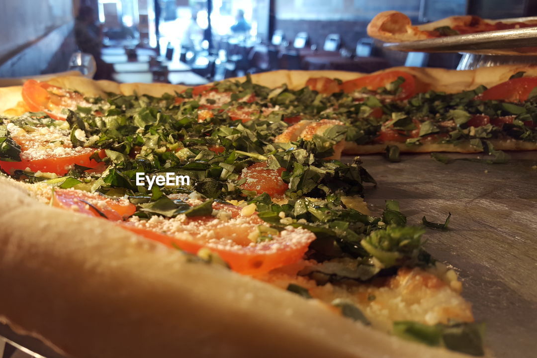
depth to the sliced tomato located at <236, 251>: 206 mm
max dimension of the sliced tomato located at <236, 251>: 60 mm
